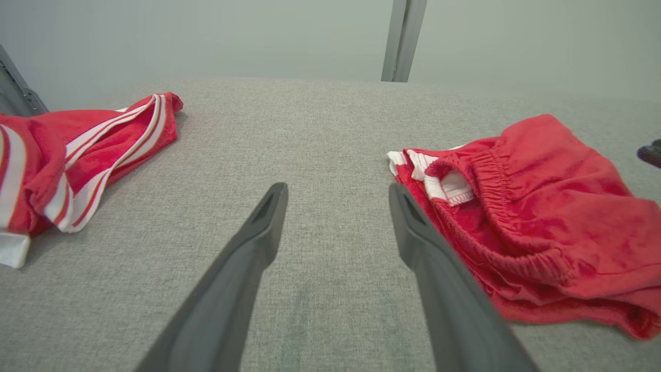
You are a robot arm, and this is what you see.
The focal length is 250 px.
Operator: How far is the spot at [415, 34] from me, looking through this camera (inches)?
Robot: Its depth is about 24.0 in.
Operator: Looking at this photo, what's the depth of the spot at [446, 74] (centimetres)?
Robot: The depth is 67.4 cm.
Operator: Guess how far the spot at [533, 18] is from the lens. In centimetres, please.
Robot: It's roughly 58.9 cm from the lens.
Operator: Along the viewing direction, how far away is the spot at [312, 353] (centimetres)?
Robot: It's about 12.9 cm away.
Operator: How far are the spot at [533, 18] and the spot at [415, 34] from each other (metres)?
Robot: I'd say 0.293 m.
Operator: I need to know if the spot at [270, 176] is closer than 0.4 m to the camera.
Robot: Yes
